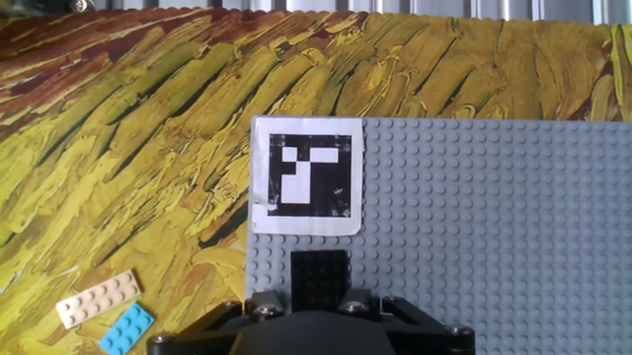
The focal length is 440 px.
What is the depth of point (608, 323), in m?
0.26
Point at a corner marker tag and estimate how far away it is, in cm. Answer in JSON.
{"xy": [306, 149], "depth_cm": 26.9}
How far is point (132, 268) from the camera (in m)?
0.27
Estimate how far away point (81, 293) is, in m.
0.26
